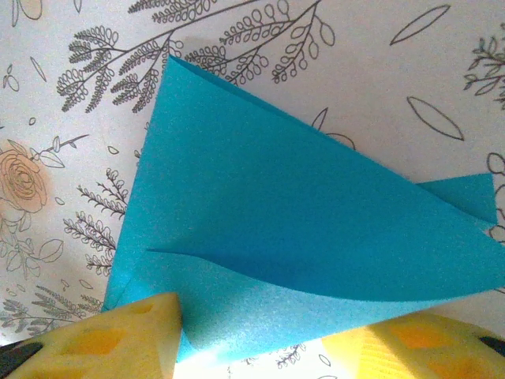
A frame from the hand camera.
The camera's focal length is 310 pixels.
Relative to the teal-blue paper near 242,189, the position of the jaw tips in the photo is lower.
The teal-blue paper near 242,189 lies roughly 3.8 cm from the fingertips.
